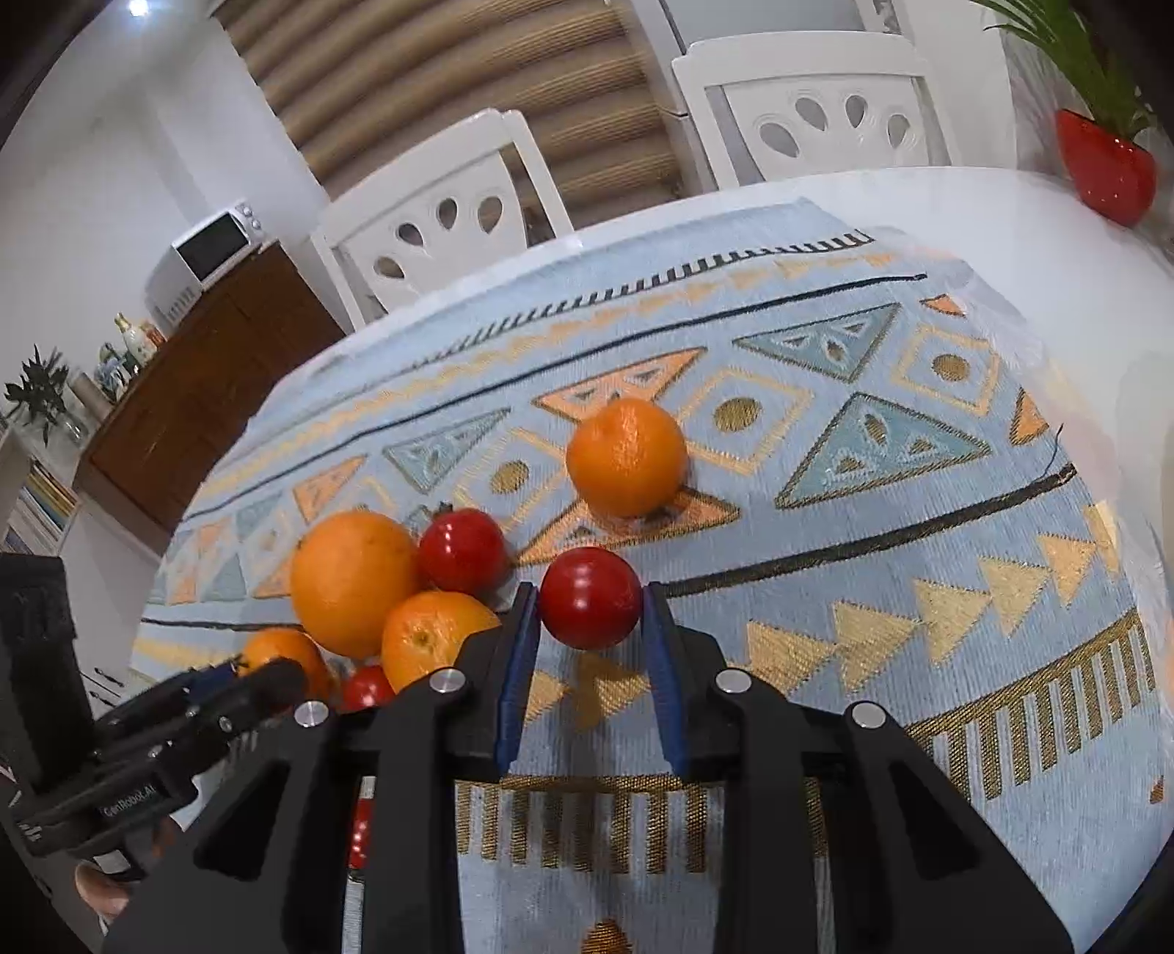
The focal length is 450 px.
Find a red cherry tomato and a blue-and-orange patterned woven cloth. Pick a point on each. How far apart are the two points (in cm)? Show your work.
Red cherry tomato: at (588, 597), depth ≈ 11.1 cm
Blue-and-orange patterned woven cloth: at (882, 525), depth ≈ 12.3 cm
Gap in the image plane ≈ 9.6 cm
Depth gap = 12.3 - 11.1 = 1.2 cm
Total distance = √(gap in the image plane² + depth gap²) = √(9.6² + 1.2²) = 9.7 cm
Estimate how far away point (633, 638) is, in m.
0.138
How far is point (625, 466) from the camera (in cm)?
14.6
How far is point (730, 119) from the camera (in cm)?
38.3
